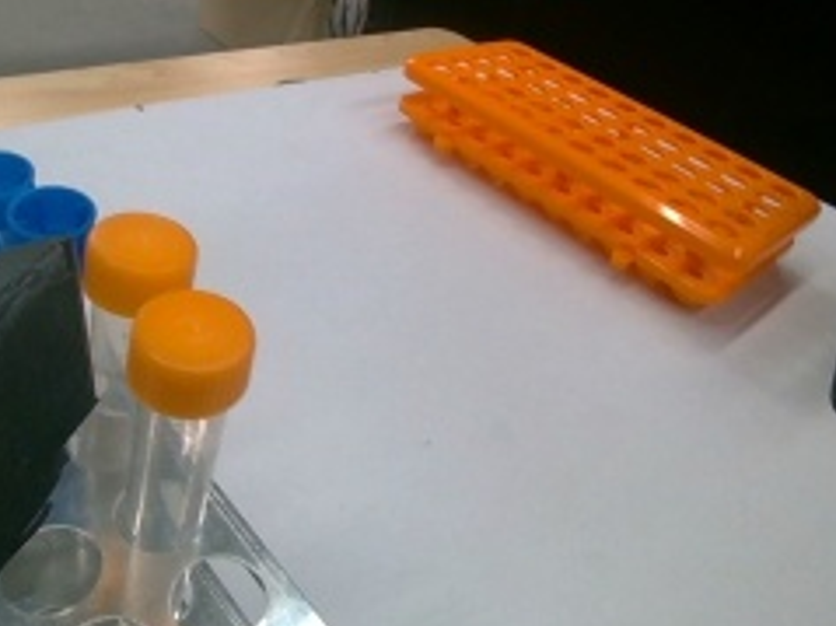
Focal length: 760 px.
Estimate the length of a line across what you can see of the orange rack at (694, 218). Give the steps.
Real size ≈ 24.2 cm
Edge pixels: (406, 67), (770, 260)
Apparent size = √((770 − 406)² + (260 − 67)²) = 412 px
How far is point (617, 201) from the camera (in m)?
0.408
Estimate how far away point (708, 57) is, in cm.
117.4
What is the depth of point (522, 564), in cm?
25.7
